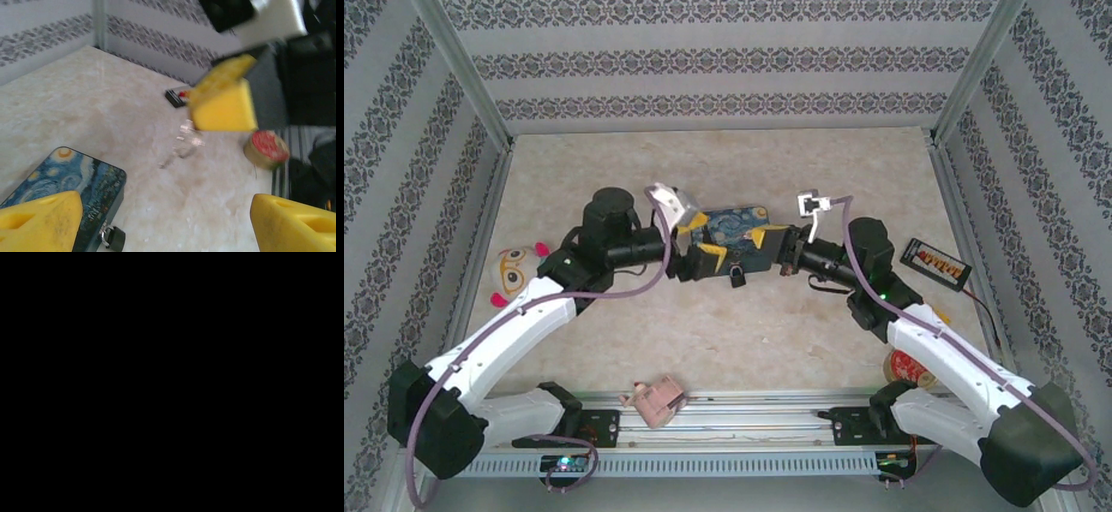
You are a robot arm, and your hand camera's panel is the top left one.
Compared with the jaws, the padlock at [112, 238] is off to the left.
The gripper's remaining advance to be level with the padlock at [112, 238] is 13 centimetres.
